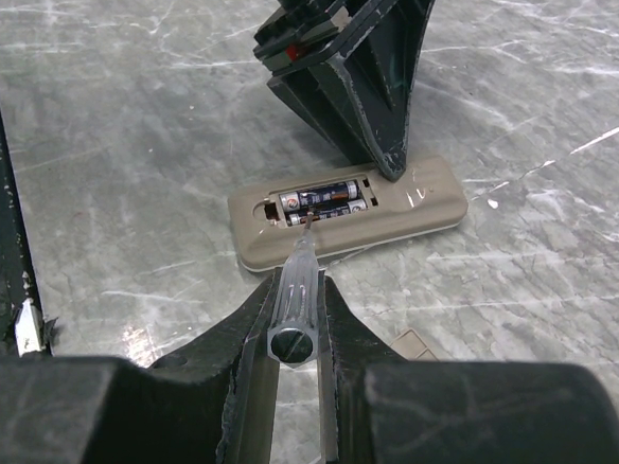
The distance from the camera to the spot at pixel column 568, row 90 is 30.9 cm.
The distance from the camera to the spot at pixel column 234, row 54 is 31.9 cm.
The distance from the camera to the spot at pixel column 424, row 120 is 28.9 cm.
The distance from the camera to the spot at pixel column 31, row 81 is 30.0 cm.
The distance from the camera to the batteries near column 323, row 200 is 22.7 cm.
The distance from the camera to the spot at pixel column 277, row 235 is 21.6 cm.
